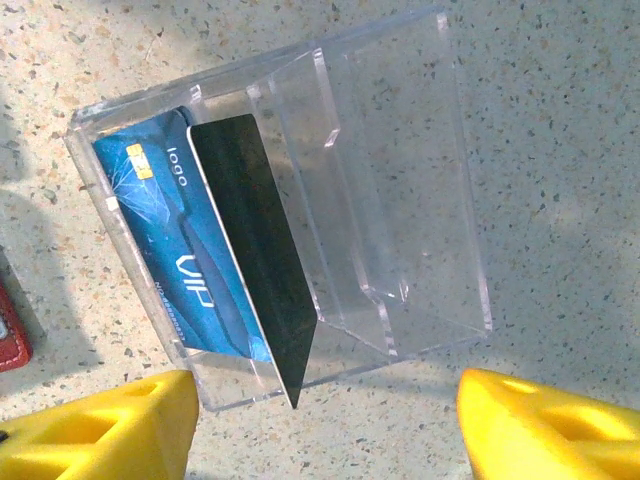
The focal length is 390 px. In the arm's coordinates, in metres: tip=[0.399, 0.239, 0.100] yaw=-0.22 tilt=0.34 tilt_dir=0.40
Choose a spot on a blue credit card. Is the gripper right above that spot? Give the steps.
Blue credit card: at (150, 165)
Spot straight below the gripper: (296, 323)
Offset right in the picture: about -0.040 m
Offset up in the picture: about 0.050 m
Picture right, in the arm's axes = (cos(yaw), sin(yaw)) = (cos(-0.22), sin(-0.22)) = (0.976, -0.218)
Picture up, in the arm's axes = (-sin(yaw), cos(yaw)) = (0.218, 0.976)
Move = offset right * picture right + offset up * picture up = -0.040 * (0.976, -0.218) + 0.050 * (0.218, 0.976) = (-0.028, 0.058) m
Goal = tip + move = (0.399, 0.239) + (-0.028, 0.058) = (0.371, 0.297) m
Distance to move = sqrt((-0.028)^2 + 0.058^2) = 0.064 m
Lined up (within 0.02 m)? 0.064 >= 0.02, so no
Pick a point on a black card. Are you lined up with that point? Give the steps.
Black card: at (227, 145)
Spot straight below the gripper: (296, 323)
Offset right in the picture: about -0.018 m
Offset up in the picture: about 0.056 m
Picture right, in the arm's axes = (cos(yaw), sin(yaw)) = (cos(-0.22), sin(-0.22)) = (0.976, -0.218)
Picture up, in the arm's axes = (-sin(yaw), cos(yaw)) = (0.218, 0.976)
Move = offset right * picture right + offset up * picture up = -0.018 * (0.976, -0.218) + 0.056 * (0.218, 0.976) = (-0.005, 0.059) m
Goal = tip + move = (0.399, 0.239) + (-0.005, 0.059) = (0.394, 0.298) m
Distance to move = sqrt((-0.005)^2 + 0.059^2) = 0.059 m
Lined up (within 0.02 m)? 0.059 >= 0.02, so no
